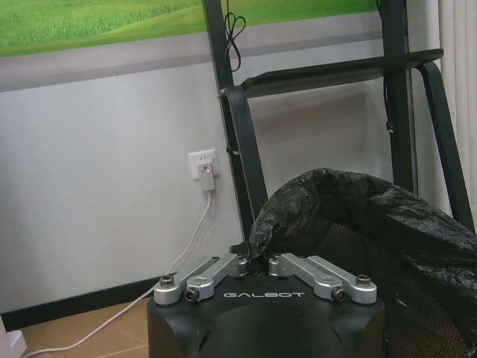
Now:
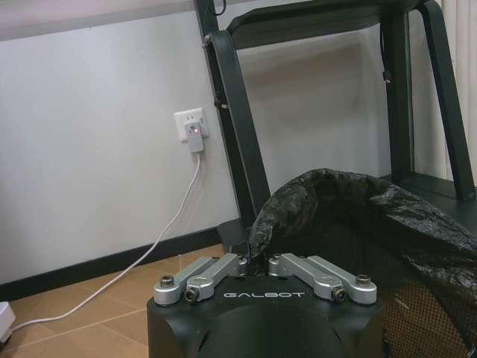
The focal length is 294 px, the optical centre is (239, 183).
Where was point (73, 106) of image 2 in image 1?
[96, 144]
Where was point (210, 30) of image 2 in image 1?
[225, 85]
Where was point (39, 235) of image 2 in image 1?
[54, 264]
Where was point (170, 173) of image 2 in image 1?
[181, 209]
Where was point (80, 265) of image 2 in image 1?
[90, 295]
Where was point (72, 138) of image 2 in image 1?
[93, 174]
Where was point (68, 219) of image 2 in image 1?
[82, 250]
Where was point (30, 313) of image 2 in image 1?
[39, 342]
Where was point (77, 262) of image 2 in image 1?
[87, 291]
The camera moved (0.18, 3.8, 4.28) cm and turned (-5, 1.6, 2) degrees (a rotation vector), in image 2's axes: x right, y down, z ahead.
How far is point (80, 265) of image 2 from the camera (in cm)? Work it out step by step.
Match in image 1: (90, 295)
Lens distortion: small
With the camera's turn undone = (90, 295) rotated by (5, -1.6, -2) degrees = (88, 273)
Shift in x = 88 - 80 = 8 px, too small to triangulate
Depth ≈ 88.6 cm
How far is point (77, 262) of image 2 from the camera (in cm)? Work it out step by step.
Match in image 1: (87, 291)
Lens distortion: small
With the camera's turn undone = (87, 291) rotated by (5, -1.6, -2) degrees = (84, 269)
Shift in x = 84 - 77 = 7 px, too small to triangulate
Depth ≈ 88.7 cm
